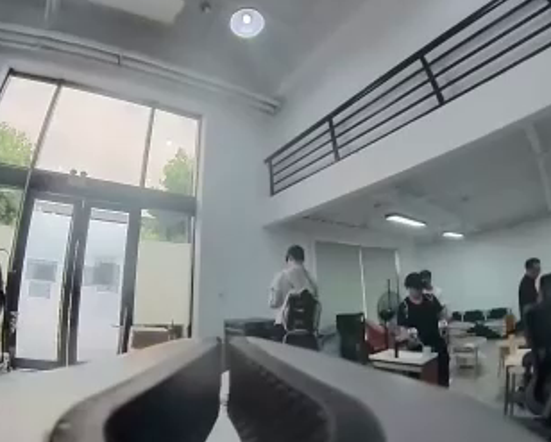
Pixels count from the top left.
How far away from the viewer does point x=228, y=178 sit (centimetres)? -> 466.4 cm
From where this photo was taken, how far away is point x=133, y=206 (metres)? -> 3.778 m
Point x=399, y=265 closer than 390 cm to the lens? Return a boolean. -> false
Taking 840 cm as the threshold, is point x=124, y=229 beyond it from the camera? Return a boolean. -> false
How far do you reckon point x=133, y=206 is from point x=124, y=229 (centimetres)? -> 39.7 cm
